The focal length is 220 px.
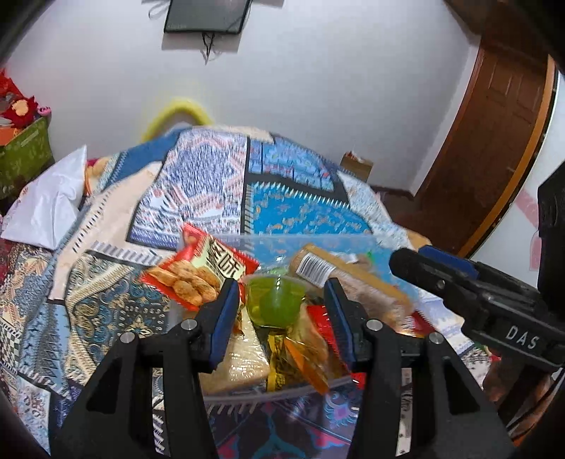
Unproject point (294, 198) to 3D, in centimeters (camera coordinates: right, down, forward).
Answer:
(2.1, -5.4, 39.8)

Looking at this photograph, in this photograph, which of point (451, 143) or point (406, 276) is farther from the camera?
point (451, 143)

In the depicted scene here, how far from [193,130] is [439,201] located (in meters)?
2.056

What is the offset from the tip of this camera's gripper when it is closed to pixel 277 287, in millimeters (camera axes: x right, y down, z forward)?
(-4, 13, 42)

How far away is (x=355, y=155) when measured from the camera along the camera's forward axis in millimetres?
1239

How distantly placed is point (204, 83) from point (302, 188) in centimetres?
97.5

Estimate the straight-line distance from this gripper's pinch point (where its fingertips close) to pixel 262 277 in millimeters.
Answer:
49

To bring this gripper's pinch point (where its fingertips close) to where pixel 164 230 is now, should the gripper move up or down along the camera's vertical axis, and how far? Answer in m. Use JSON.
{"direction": "up", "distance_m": 0.032}

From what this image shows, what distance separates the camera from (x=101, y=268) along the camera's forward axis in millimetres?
207

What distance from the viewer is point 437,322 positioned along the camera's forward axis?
0.825 ft

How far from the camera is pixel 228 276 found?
0.184m

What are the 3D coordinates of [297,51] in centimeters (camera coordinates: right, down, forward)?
(8.2, -98.4, 91.4)

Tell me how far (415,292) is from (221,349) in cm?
32.5

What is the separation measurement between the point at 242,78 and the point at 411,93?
1250 millimetres

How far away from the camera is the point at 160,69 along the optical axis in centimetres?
77.8

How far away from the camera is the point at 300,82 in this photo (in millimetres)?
1058

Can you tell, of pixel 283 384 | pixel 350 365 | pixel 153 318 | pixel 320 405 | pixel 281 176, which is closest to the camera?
pixel 350 365

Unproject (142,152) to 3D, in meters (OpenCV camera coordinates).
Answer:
(-0.349, -0.189, 0.434)

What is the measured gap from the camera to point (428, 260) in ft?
0.348

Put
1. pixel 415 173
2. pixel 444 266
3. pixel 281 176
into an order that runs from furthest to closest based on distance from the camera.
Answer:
pixel 415 173 → pixel 281 176 → pixel 444 266

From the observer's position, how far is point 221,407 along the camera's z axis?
0.147 meters

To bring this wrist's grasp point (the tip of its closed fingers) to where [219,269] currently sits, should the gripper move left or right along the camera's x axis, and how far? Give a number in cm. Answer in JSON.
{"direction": "left", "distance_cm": 5.6}

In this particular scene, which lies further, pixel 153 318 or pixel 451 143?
pixel 451 143

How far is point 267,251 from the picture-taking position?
11.45 inches

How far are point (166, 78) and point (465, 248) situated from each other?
6.219 ft

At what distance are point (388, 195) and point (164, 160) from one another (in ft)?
6.677

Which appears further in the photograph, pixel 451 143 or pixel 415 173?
pixel 415 173
